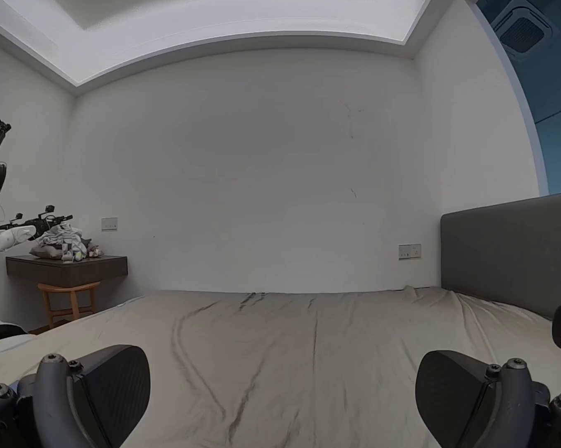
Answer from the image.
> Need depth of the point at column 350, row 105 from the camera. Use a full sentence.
The point at column 350, row 105 lies at roughly 1.51 m from the camera.
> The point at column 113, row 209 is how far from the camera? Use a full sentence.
From the lens, the point at column 113, row 209 is about 1.53 m away.
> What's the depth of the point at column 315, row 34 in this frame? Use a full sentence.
The photo places the point at column 315, row 34 at a depth of 1.41 m.
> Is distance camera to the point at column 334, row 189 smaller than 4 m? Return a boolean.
true
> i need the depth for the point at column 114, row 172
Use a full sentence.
By my estimate, the point at column 114, row 172 is 1.55 m from the camera.
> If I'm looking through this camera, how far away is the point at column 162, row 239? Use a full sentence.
From the lens, the point at column 162, row 239 is about 1.50 m away.
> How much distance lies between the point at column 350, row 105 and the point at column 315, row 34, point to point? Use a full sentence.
The distance from the point at column 350, row 105 to the point at column 315, row 34 is 0.65 m.
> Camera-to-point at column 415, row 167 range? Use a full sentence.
The camera depth at the point at column 415, row 167 is 1.46 m.
